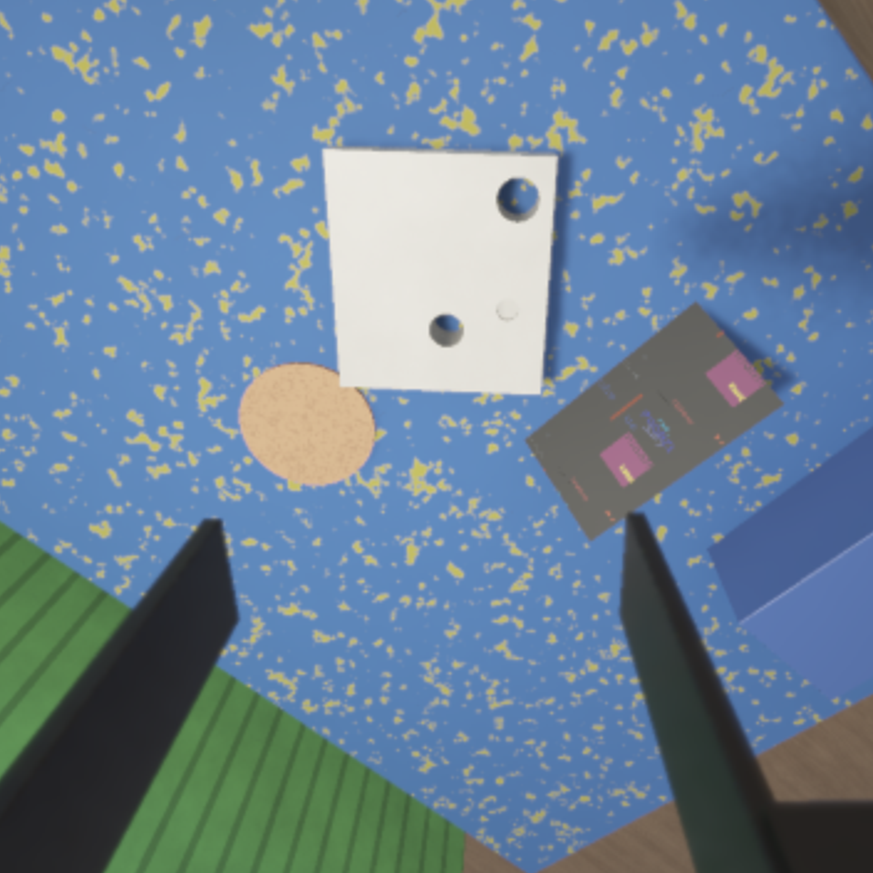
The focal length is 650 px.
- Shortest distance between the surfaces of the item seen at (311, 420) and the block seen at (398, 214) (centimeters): 0.7
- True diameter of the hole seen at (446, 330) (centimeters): 2.2
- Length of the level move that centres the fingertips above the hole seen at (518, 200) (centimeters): 2.3
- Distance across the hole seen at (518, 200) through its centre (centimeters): 2.5
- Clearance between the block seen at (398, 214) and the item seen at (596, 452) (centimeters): 2.8
